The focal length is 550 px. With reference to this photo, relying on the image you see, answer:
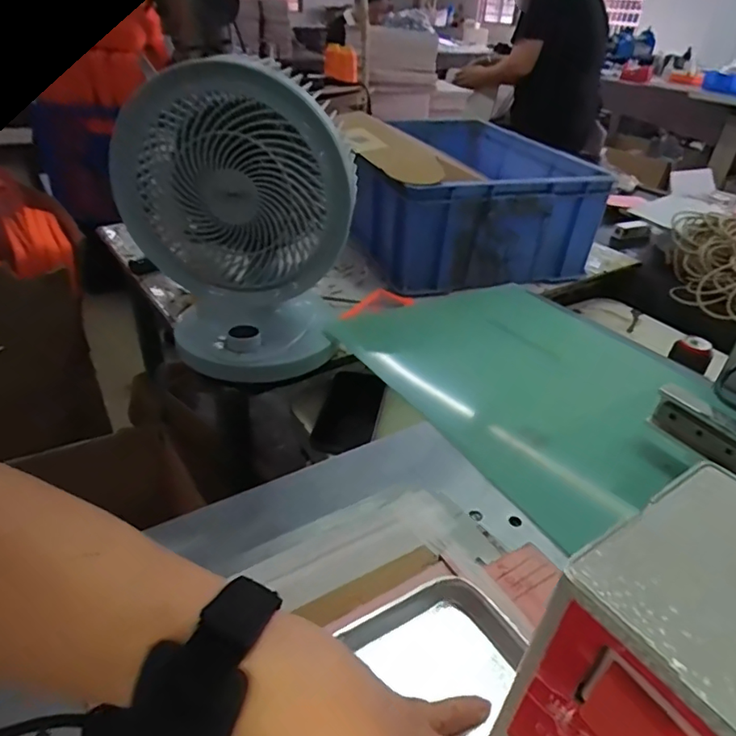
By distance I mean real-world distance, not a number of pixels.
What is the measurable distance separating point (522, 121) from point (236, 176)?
165.2cm

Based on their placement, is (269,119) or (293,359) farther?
(293,359)

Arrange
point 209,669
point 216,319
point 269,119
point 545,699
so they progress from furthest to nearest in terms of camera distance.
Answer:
point 216,319 → point 269,119 → point 209,669 → point 545,699

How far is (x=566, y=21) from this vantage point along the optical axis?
68.08 inches

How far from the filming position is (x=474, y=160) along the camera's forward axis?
1091mm

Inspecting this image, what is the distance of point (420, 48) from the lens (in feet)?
4.829

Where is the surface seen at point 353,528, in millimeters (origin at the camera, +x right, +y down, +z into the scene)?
(-11, 115, 393)

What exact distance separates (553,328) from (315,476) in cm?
37.6

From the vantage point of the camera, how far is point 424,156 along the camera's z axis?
745 mm

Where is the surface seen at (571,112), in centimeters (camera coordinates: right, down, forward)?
(68.9, -86.4, 184.6)

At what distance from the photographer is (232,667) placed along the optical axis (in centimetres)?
19.2

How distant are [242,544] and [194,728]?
0.174m

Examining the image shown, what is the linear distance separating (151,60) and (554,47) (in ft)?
4.427

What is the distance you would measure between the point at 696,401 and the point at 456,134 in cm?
79.0

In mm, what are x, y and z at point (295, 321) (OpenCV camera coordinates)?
(-83, -53, 629)

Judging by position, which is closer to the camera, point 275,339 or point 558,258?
point 275,339

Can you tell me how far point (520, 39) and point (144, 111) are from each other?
5.376 ft

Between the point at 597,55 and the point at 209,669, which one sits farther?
the point at 597,55

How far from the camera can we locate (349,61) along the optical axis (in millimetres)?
1419

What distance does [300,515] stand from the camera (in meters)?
0.397

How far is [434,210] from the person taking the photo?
74.0cm

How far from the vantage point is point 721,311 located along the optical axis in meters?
0.865

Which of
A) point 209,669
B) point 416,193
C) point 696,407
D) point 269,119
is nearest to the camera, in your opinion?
point 209,669
